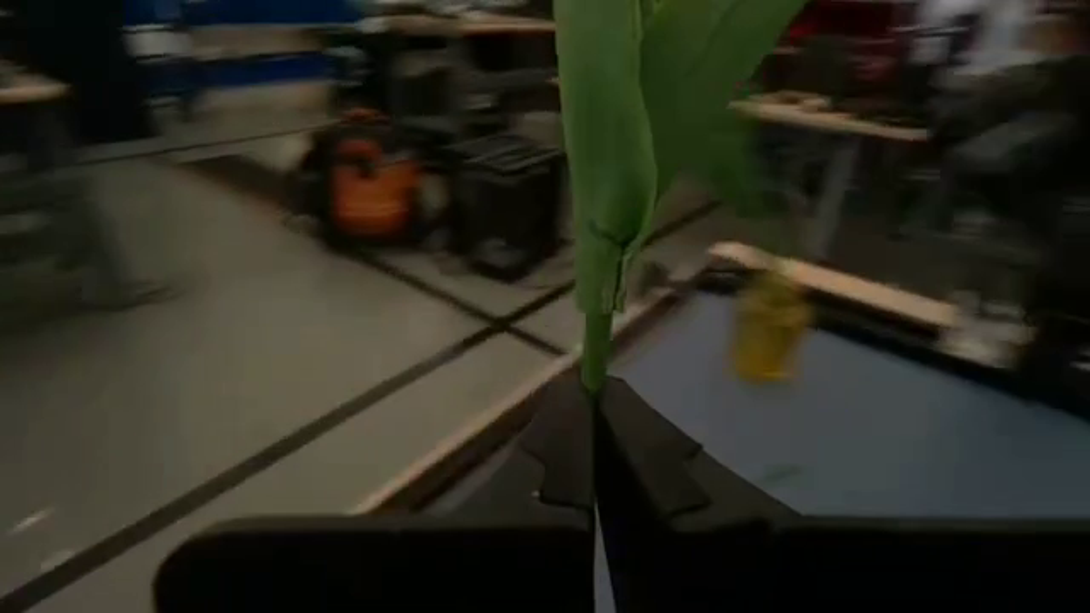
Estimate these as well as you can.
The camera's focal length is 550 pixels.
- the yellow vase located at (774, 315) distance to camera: 53.8 centimeters
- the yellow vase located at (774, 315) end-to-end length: 11.1 centimeters
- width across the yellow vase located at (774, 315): 6.4 centimeters
